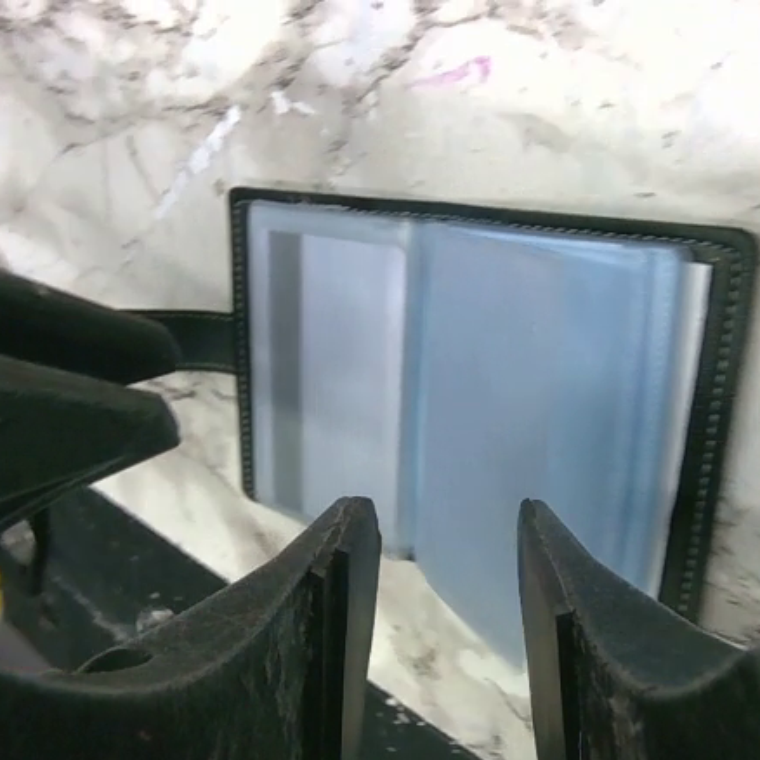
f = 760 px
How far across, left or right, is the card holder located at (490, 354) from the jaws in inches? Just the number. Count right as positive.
0.4

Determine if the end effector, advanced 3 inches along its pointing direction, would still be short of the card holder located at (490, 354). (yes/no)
No.

